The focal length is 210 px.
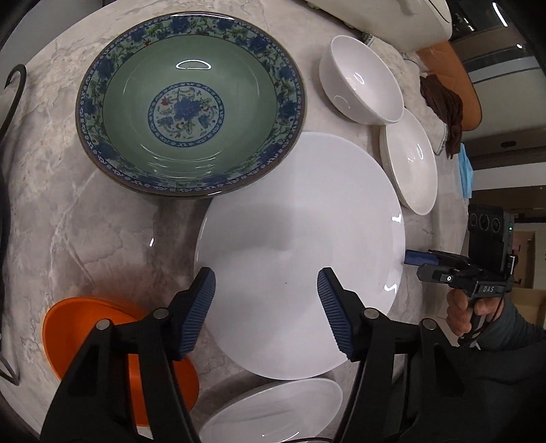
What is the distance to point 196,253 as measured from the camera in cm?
13.2

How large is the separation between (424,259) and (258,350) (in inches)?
8.82

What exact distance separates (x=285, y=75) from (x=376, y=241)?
188 millimetres

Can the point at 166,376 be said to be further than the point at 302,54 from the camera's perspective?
No

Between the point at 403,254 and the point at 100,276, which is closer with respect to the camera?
the point at 100,276

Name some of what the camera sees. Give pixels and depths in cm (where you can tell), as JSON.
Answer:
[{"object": "white rice cooker", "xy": [392, 13]}, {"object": "small white bowl", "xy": [361, 81], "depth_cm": 19.9}, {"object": "large flat white plate", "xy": [300, 245], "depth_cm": 17.5}, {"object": "shallow white bowl", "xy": [273, 409]}, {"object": "brown cloth", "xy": [440, 105]}, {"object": "orange bowl", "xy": [73, 329]}]

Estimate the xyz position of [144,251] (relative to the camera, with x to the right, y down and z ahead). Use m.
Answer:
(-0.085, 0.022, 0.129)

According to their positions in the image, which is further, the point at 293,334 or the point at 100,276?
the point at 293,334

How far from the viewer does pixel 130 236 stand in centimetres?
12.6

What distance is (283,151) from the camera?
115 millimetres

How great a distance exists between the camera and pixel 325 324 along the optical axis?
0.184 metres

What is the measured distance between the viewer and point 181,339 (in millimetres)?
64

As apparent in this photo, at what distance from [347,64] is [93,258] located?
1.016 ft

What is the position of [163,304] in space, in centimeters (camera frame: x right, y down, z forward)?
(-7.5, 6.1, 13.2)

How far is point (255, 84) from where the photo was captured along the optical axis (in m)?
0.141

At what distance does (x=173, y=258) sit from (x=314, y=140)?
0.145 m

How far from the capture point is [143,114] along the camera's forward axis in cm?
11.8

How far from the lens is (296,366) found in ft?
0.553
